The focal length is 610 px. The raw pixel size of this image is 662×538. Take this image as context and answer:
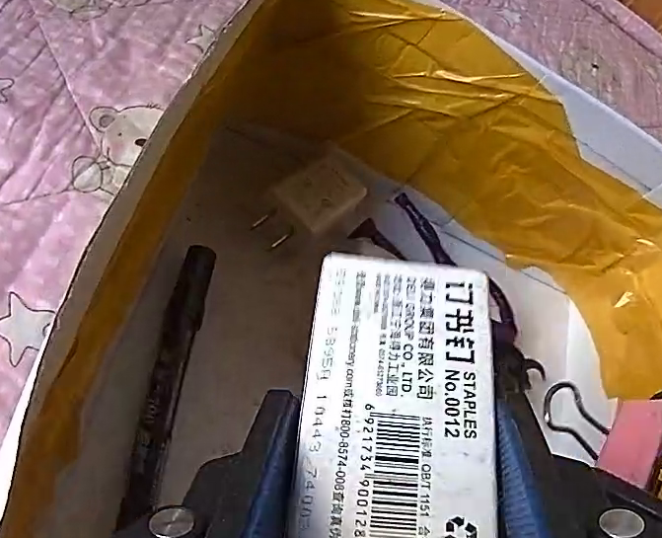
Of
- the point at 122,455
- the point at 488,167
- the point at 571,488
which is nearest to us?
the point at 571,488

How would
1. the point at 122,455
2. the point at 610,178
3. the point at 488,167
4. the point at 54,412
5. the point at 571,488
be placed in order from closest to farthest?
the point at 571,488
the point at 54,412
the point at 122,455
the point at 610,178
the point at 488,167

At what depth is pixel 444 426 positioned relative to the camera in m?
0.107

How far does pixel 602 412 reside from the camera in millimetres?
285

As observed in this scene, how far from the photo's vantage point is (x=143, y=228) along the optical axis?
187mm

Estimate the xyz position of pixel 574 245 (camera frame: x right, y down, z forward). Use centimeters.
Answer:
(12.7, -1.2, 29.9)

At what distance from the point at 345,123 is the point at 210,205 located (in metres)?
0.072

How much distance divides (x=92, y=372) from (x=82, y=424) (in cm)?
3.2

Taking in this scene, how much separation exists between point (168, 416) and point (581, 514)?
0.174 meters

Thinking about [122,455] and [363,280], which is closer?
[363,280]

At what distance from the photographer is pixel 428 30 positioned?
219 mm

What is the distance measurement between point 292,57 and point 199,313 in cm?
11.3

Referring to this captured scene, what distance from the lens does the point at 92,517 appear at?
0.202 m

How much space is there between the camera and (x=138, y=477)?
20.8cm

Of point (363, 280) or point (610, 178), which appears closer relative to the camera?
point (363, 280)

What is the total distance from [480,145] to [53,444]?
0.694 feet

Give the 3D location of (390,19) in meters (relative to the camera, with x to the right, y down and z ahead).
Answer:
(0.021, -0.096, 0.218)

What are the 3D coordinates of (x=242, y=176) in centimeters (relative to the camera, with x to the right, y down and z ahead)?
(-4.2, -4.3, 28.2)

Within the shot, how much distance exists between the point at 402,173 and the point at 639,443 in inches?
7.36

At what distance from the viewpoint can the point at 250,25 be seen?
0.194 m

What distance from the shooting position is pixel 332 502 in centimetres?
10.1

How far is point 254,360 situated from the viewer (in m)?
0.252
